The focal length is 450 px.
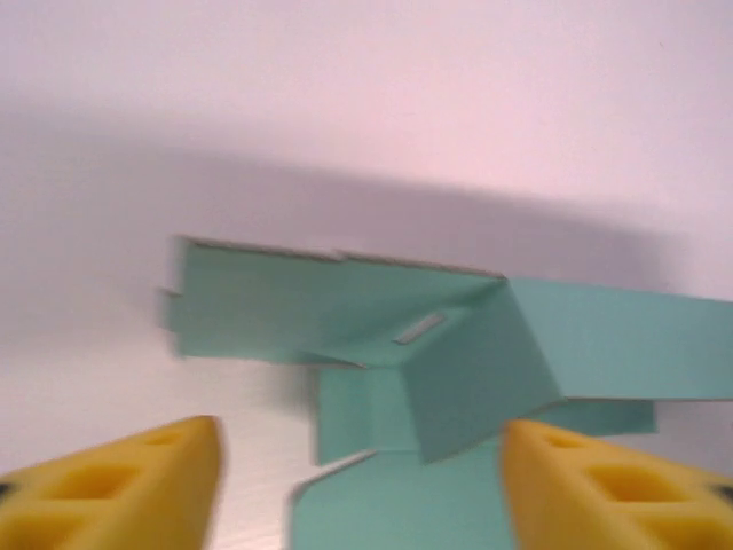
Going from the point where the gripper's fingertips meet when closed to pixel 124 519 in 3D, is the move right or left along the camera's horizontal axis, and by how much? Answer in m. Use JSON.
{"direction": "left", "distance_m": 0.033}

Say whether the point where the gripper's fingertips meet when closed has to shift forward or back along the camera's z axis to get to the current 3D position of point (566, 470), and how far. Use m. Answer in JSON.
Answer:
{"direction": "back", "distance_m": 0.024}

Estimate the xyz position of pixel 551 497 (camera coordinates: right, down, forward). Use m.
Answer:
(0.031, 0.036, 0.072)

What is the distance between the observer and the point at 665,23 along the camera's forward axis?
1.204 ft

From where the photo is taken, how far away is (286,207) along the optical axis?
211 mm

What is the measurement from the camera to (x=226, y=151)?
0.669 ft

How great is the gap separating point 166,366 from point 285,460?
6.4 cm

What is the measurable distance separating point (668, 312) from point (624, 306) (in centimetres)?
2.4

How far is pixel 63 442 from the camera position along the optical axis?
0.531ft

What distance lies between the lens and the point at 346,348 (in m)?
0.18

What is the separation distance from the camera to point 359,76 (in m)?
0.24

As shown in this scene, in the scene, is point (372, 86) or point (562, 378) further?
point (372, 86)

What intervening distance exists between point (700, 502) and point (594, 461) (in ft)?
0.05

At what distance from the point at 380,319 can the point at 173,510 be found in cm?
9.4

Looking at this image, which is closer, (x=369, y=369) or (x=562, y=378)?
(x=562, y=378)

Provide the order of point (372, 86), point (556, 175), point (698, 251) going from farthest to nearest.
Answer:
point (698, 251) > point (556, 175) > point (372, 86)

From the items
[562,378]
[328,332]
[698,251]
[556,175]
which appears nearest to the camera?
[562,378]

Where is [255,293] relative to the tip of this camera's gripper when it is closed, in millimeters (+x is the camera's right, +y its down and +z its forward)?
(-33, -29, 37)

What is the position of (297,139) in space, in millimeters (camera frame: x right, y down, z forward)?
(-32, -66, 219)

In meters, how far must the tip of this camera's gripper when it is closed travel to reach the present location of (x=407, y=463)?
0.13

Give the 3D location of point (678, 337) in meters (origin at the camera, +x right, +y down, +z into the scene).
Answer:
(0.116, 0.023, 0.163)

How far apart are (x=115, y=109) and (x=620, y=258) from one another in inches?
11.97

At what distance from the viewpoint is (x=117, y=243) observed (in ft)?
0.59

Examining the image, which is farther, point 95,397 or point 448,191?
point 448,191

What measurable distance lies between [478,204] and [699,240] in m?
0.21

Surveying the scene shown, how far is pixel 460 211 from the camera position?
25.1cm

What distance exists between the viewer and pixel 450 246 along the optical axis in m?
0.24
